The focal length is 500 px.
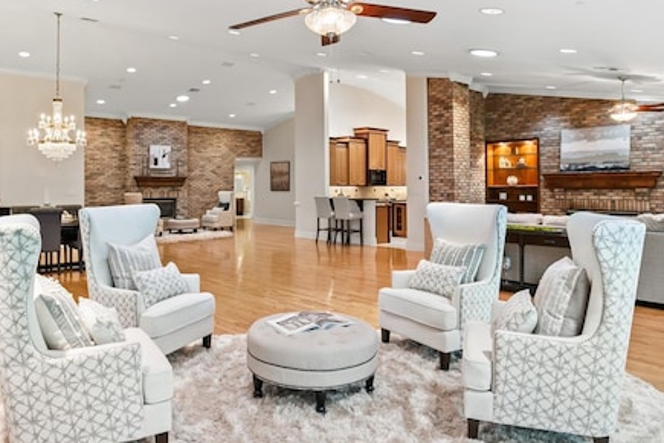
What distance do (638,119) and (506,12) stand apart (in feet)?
20.7

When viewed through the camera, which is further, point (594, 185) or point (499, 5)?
point (594, 185)

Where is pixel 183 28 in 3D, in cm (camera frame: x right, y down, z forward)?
(-188, -246, 611)

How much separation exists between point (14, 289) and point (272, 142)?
1503 centimetres

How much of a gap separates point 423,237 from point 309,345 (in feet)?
21.7

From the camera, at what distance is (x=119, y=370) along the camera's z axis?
228cm

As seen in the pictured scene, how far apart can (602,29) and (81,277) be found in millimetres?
6793

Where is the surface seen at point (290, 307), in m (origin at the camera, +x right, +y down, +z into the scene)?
(-0.44, 0.88, 5.26)

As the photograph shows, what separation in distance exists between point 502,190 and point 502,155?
76cm

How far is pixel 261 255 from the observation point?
899 centimetres

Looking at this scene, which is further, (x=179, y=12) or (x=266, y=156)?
(x=266, y=156)

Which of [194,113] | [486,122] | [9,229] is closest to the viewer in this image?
[9,229]

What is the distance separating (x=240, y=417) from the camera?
2794 millimetres

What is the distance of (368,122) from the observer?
12634 mm

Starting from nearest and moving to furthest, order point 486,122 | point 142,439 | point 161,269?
point 142,439, point 161,269, point 486,122

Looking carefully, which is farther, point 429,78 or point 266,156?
point 266,156

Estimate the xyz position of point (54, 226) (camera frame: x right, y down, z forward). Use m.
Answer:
(-3.72, 0.07, 6.50)

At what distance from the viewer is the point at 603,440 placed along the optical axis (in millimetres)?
2529

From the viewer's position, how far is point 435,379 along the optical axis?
11.0 feet

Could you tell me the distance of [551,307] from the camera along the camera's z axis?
2.66 m

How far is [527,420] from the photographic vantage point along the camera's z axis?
2555mm

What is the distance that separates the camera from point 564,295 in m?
2.63

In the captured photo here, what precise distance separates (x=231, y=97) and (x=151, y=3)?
776 cm
